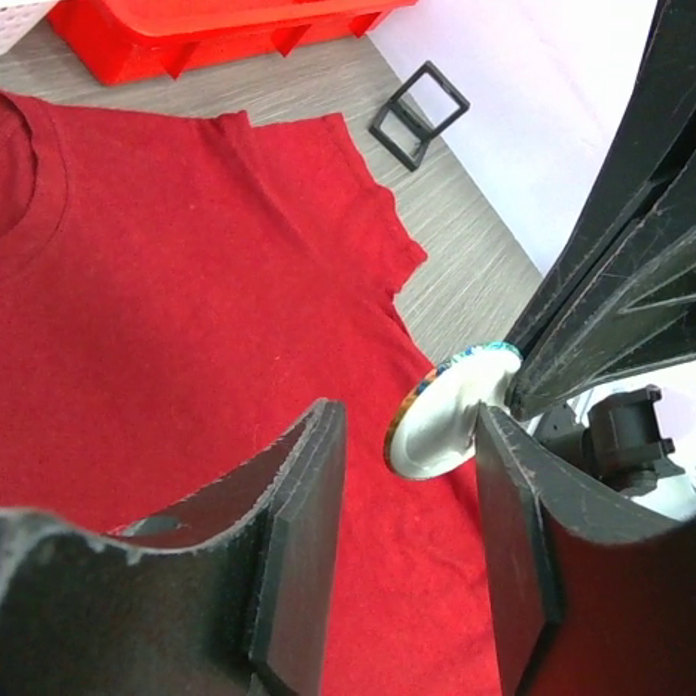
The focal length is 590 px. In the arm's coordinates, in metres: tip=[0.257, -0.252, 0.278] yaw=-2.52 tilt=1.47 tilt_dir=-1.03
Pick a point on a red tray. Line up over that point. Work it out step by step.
Red tray: pixel (143, 30)
Going straight down, the gripper lands at: (407, 413)
Gap right in the picture ≈ -0.088 m
Gap up in the picture ≈ 0.318 m
Picture right, in the arm's axes = (cos(yaw), sin(yaw)) = (cos(-2.52), sin(-2.52)) = (-0.813, -0.582)
Picture up, in the arm's axes = (-sin(yaw), cos(yaw)) = (0.582, -0.813)
Move = gap right × picture right + gap up × picture up = -0.088 × (-0.813, -0.582) + 0.318 × (0.582, -0.813) = (0.257, -0.207) m
Goal = tip + move = (0.257, -0.252) + (0.257, -0.207) = (0.514, -0.459) m
Distance to move = √(0.257² + (-0.207)²) = 0.330 m
Lined up before moving (within 0.02 m)? 0.330 ≥ 0.02, so no
